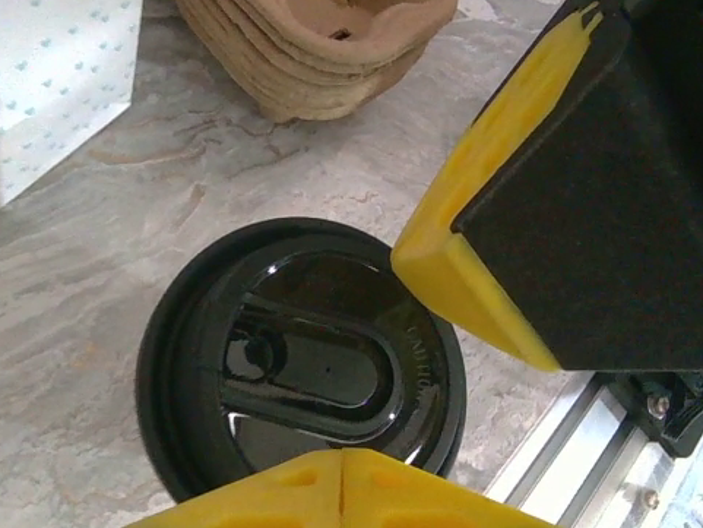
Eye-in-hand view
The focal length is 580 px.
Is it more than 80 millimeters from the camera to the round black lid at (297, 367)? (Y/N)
Y.
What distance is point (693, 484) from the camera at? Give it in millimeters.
I'd say 334 millimeters.
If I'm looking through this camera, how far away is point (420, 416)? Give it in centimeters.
It's about 14.1 centimeters away.
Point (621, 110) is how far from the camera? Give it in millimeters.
I'd say 76 millimeters.
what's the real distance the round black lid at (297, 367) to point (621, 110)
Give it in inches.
Straight line: 3.4 inches.
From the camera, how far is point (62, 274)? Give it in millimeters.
The camera is 233 millimeters from point (62, 274).
